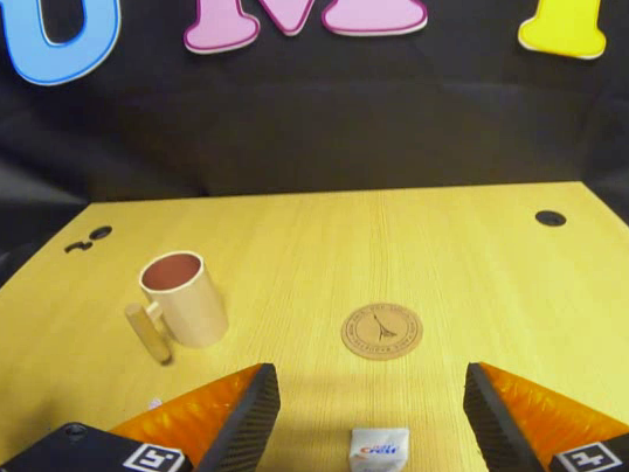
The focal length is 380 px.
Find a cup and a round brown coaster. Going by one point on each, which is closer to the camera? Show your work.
Cup: at (181, 302), depth: about 31.7 cm
Round brown coaster: at (381, 330), depth: about 37.7 cm
Depths: 31.7 < 37.7
Closer: cup
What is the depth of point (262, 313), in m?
0.408
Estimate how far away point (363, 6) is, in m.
0.449
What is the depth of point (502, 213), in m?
0.578
